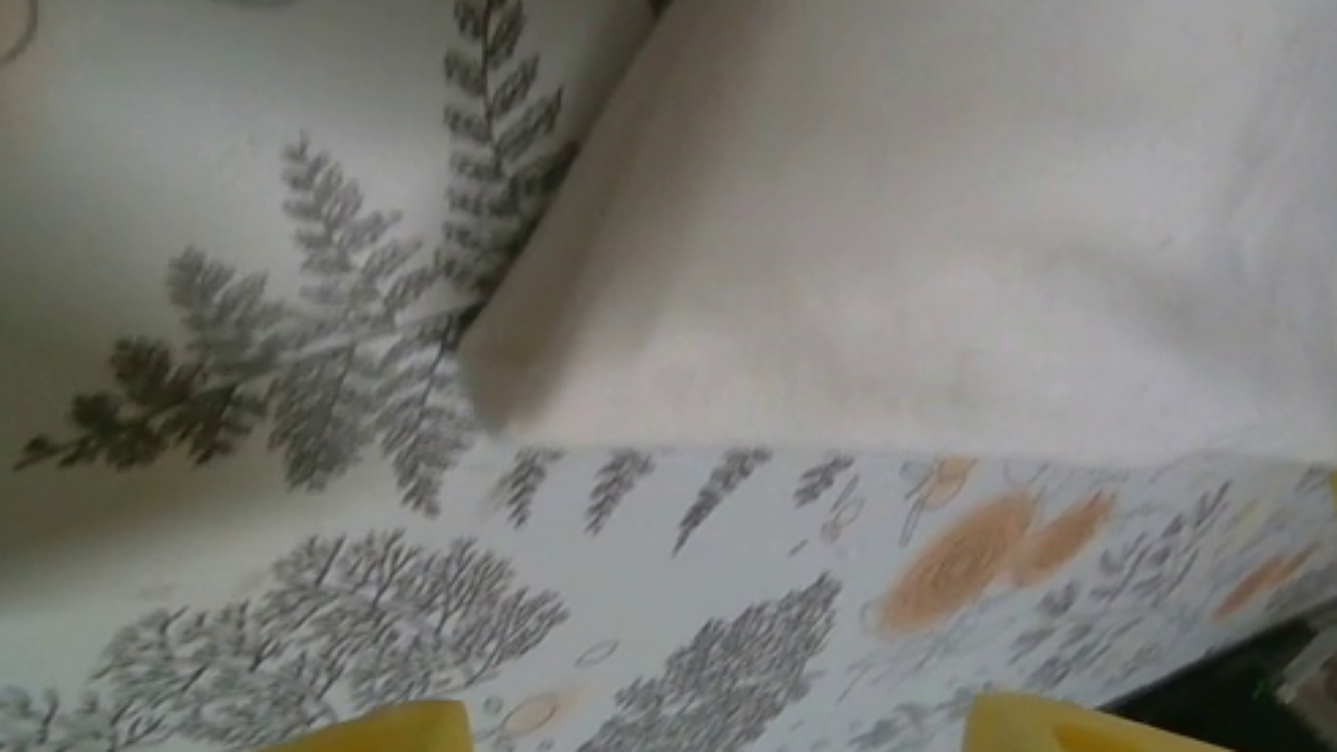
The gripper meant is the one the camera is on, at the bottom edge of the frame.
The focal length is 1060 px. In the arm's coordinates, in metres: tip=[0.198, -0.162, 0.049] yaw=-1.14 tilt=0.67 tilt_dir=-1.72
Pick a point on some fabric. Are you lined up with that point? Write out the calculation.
Fabric: at (1087, 107)
Going straight down, the gripper lands at: (523, 461)
Offset right in the picture ≈ 0.070 m
Offset up in the picture ≈ 0.024 m
Picture right, in the arm's axes = (cos(yaw), sin(yaw)) = (cos(-1.14), sin(-1.14)) = (0.418, -0.909)
Picture up, in the arm's axes = (-sin(yaw), cos(yaw)) = (0.909, 0.418)
Move = offset right * picture right + offset up * picture up = 0.070 * (0.418, -0.909) + 0.024 * (0.909, 0.418) = (0.051, -0.054) m
Target = tip + move = (0.198, -0.162) + (0.051, -0.054) = (0.249, -0.216) m
Length of the move = sqrt(0.051^2 + (-0.054)^2) = 0.074 m
Lined up (within 0.02 m)? 0.074 >= 0.02, so no
